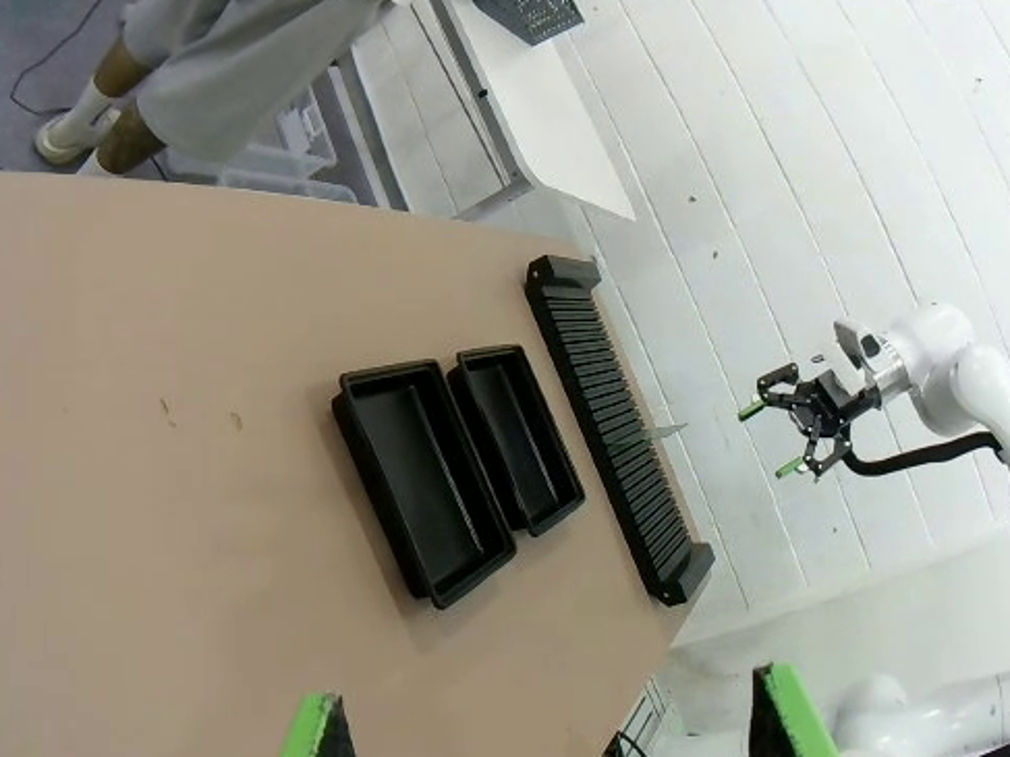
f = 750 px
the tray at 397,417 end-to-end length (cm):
18.9
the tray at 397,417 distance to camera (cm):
62.0
